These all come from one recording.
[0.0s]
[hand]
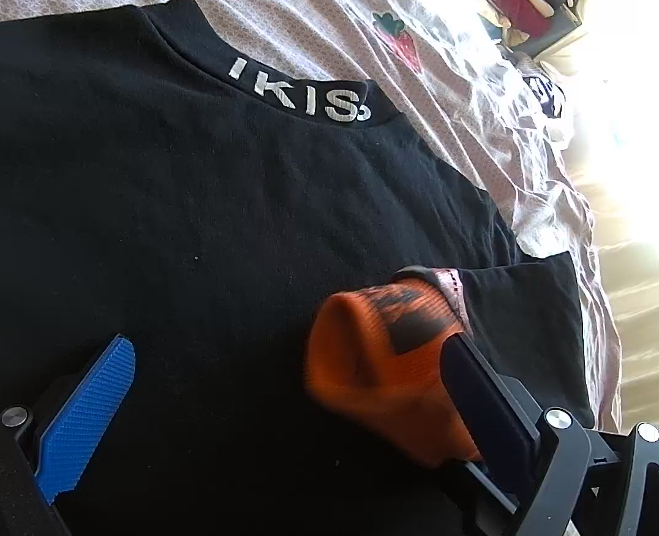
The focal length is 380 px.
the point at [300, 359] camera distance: 14.4 centimetres
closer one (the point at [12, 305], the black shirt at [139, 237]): The point at [12, 305]
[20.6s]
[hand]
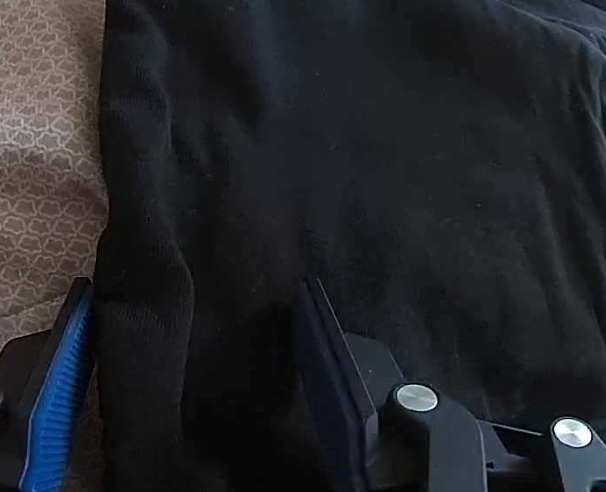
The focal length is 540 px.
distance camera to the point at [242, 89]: 13.5 centimetres
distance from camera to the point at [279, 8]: 14.5 centimetres
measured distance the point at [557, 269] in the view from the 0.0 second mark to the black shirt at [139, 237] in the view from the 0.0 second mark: 28.5 centimetres
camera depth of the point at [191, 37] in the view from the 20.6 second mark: 12.7 centimetres
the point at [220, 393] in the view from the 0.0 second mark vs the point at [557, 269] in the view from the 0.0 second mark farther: The point at [557, 269] in the view from the 0.0 second mark
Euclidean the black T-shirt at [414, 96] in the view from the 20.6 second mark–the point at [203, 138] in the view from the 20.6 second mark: 7.7 centimetres
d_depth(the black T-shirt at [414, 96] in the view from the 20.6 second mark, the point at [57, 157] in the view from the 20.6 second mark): 5.8 centimetres
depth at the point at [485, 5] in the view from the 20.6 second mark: 19.2 centimetres
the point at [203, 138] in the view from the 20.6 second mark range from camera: 12.7 centimetres
